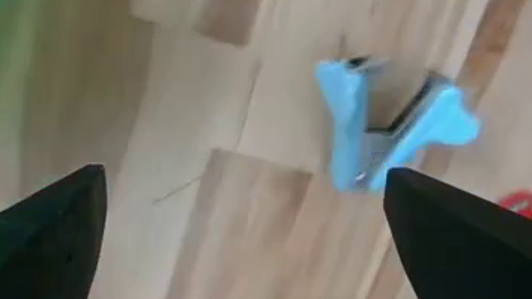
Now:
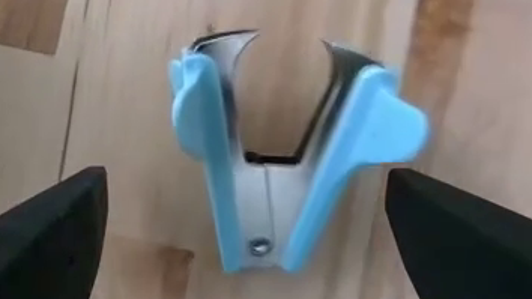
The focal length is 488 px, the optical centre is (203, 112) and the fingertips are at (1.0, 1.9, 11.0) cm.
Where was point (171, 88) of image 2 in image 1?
[319, 77]
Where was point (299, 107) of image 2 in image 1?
[390, 92]
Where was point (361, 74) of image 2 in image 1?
[442, 92]
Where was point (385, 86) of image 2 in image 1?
[457, 103]
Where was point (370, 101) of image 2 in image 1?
[446, 109]
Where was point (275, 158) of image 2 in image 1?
[377, 128]
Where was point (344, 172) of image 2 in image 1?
[419, 144]
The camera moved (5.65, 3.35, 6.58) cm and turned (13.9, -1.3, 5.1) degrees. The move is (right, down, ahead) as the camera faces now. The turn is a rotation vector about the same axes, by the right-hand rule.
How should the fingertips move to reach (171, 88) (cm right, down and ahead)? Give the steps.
Match in image 1: (319, 77)
Lens distortion: small
Corrected for the turn = (319, 77) rotated by (-13.9, 1.3, -5.1) degrees = (334, 185)
Parallax in x = 334 − 171 = 163 px
Pixels from centre = 334 − 203 = 131 px
Depth = (focal length × move right − pixels from centre × move ahead) / parallax = (488 × 5.65 − 131 × 6.58) / 163 = (2757.2 − 861.98) / 163 = 1895.22 / 163 = 11.6 cm
Right of the camera = (x − centre x) × depth / focal length = (171 − 203) × 11.6 / 488 = -0.8 cm
Down from the camera = (y − centre y) × depth / focal length = (88 − 112) × 11.6 / 488 = -0.6 cm
From the fingertips = (right, down, depth) − fingertips = (-0.8, -0.6, 11.6) − (1.0, 1.9, 11.0) = (-1.8, -2.5, 0.6) cm
If I closed now, would that point be between the fingertips? no
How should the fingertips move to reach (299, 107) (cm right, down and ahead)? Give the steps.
Match in image 1: (390, 92)
Lens distortion: small
Corrected for the turn = (390, 92) rotated by (-13.9, 1.3, -5.1) degrees = (409, 194)
Parallax in x = 409 − 299 = 110 px
Pixels from centre = 409 − 203 = 206 px
Depth = (focal length × move right − pixels from centre × move ahead) / parallax = (488 × 5.65 − 206 × 6.58) / 110 = (2757.2 − 1355.48) / 110 = 1401.72 / 110 = 12.7 cm
Right of the camera = (x − centre x) × depth / focal length = (299 − 203) × 12.7 / 488 = 2.5 cm
Down from the camera = (y − centre y) × depth / focal length = (107 − 112) × 12.7 / 488 = -0.1 cm
From the fingertips = (right, down, depth) − fingertips = (2.5, -0.1, 12.7) − (1.0, 1.9, 11.0) = (1.5, -2.0, 1.7) cm
If I closed now, would that point be between the fingertips? no
